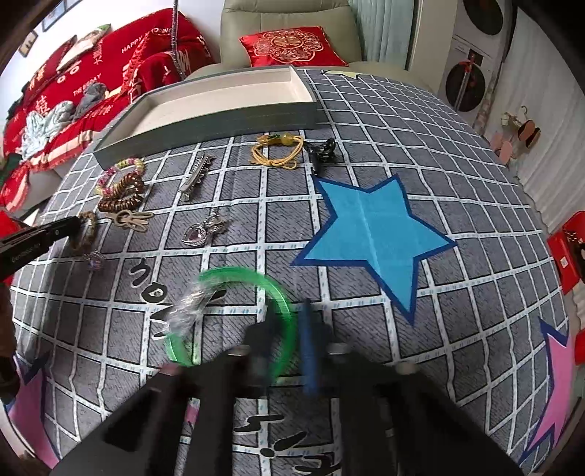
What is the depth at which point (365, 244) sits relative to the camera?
15.2cm

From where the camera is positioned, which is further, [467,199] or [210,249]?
[467,199]

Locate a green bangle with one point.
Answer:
[252,275]

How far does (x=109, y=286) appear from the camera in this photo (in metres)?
0.137

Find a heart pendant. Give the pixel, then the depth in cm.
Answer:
(203, 230), 15.6 cm

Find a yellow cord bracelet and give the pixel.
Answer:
(280, 150)

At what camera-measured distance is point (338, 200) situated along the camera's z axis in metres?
0.173

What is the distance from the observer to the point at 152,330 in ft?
0.399

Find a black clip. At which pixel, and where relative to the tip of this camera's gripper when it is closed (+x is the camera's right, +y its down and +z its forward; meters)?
(322, 150), offset (0.031, -0.125, 0.055)

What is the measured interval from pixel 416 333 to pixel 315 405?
2.97 inches

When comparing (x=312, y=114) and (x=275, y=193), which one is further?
(x=312, y=114)

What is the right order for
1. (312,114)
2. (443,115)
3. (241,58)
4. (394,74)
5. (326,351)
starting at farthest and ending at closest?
(241,58)
(394,74)
(443,115)
(312,114)
(326,351)

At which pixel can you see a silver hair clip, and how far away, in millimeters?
[196, 175], 184 millimeters

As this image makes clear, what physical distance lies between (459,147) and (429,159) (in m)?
0.103

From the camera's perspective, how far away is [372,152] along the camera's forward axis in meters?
0.208

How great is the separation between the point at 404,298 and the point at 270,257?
0.094 m

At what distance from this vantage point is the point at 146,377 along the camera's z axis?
10.5 centimetres

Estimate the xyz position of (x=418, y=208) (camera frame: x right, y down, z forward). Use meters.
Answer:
(0.115, -0.037, 0.170)

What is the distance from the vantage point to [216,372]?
6.6 cm

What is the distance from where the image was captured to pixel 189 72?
2.803ft

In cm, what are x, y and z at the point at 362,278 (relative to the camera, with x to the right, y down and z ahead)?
(4.9, 1.8, 13.9)

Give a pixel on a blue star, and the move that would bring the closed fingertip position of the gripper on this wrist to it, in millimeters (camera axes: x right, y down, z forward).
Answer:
(369,230), offset (60, -51, 29)

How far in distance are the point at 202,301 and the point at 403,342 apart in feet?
0.416
